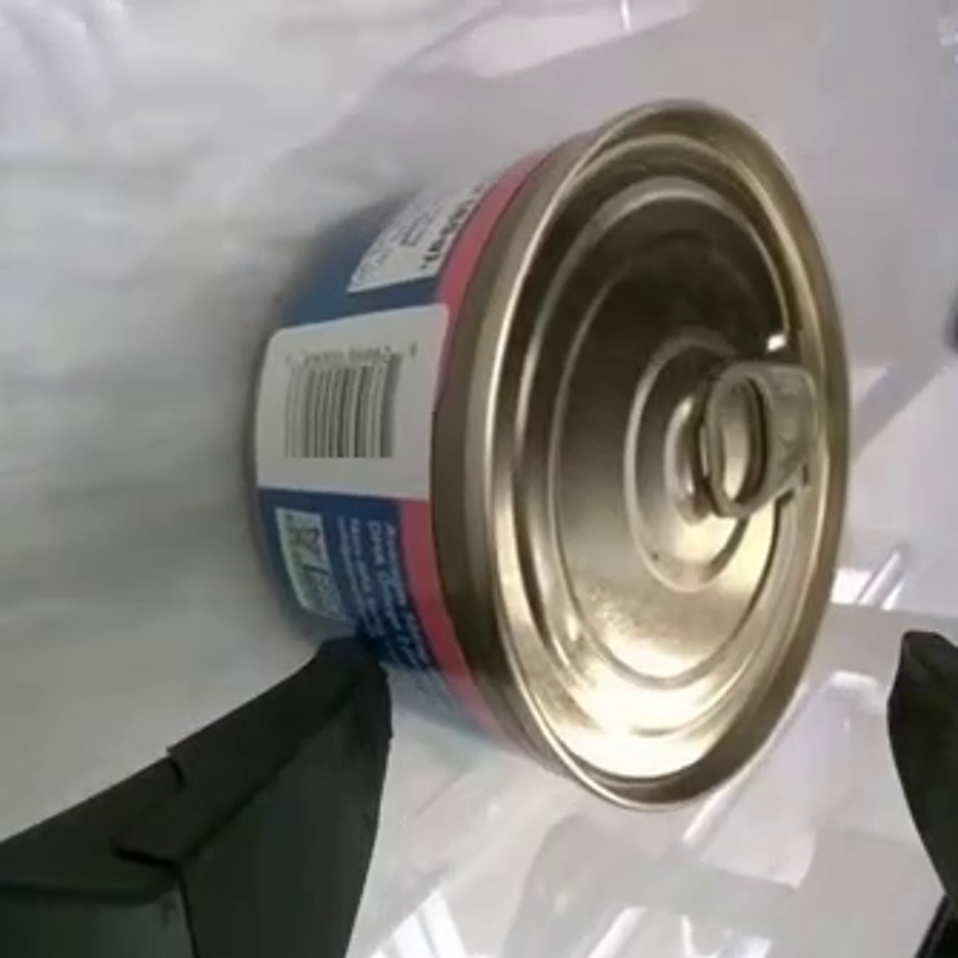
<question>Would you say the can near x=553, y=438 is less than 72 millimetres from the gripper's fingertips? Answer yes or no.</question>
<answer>yes</answer>
